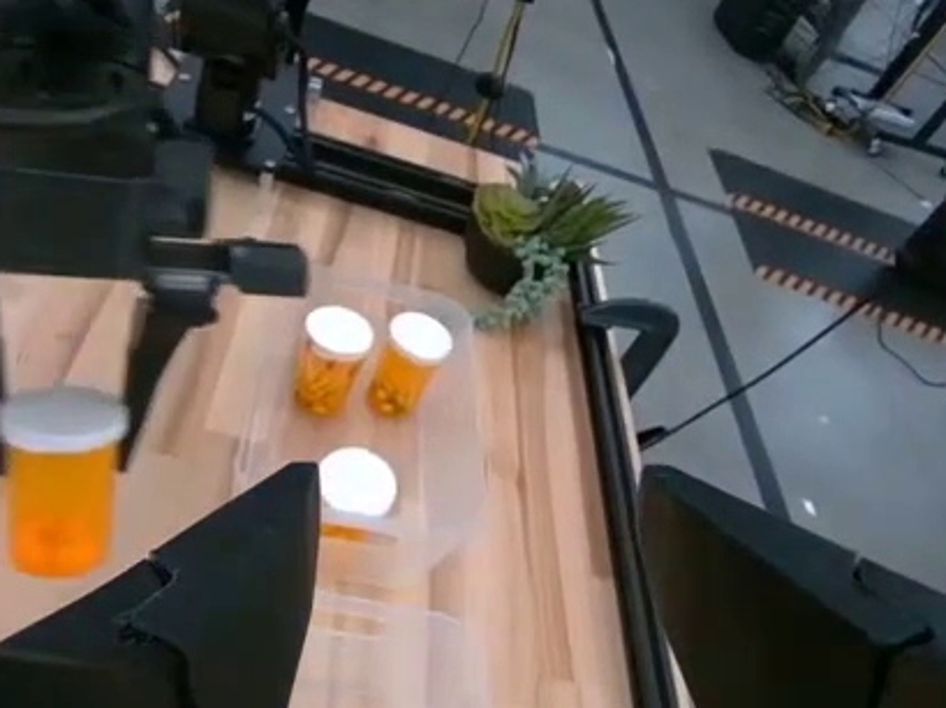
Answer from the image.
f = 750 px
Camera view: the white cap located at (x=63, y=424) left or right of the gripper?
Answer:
Left.
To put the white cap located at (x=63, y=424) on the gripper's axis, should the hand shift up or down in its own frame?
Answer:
Down.
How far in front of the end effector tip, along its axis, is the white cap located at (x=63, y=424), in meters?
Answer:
~0.164 meters.
